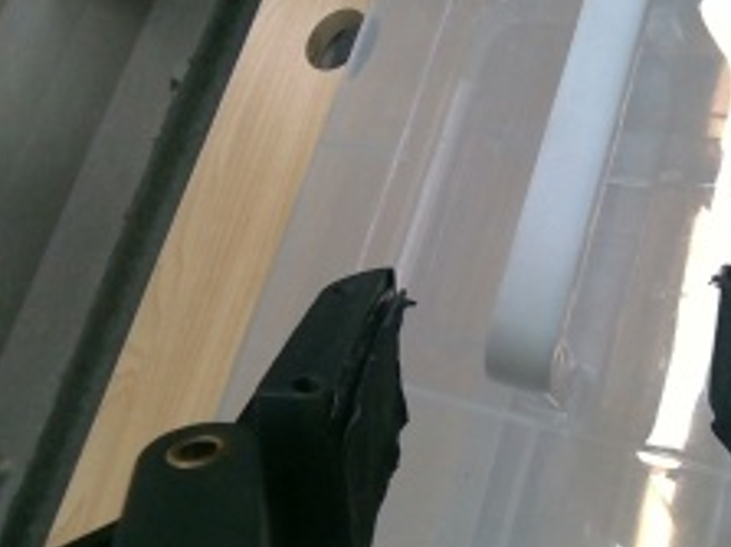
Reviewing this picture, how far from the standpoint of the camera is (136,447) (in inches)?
18.44

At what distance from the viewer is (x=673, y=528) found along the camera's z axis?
28.7 cm

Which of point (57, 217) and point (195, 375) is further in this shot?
point (57, 217)

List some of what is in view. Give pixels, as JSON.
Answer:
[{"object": "handle", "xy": [591, 99]}]

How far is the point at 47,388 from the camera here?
1477 millimetres

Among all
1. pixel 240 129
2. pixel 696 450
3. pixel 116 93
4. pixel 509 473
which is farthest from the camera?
pixel 116 93

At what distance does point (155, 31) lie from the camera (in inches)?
66.18

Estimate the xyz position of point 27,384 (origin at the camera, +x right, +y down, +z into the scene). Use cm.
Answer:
(-64.4, 21.8, 150.7)

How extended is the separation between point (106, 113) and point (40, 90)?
0.268 meters

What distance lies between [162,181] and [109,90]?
0.335 meters

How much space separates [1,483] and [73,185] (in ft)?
2.020

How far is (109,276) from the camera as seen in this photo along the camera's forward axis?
4.890ft

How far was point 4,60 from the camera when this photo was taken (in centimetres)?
196.2

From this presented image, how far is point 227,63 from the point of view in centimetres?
152.5

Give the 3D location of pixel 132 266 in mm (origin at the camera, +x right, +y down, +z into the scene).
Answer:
(-438, -12, 1468)

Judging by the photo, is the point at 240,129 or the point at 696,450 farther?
the point at 240,129

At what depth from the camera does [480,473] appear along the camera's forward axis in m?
0.344
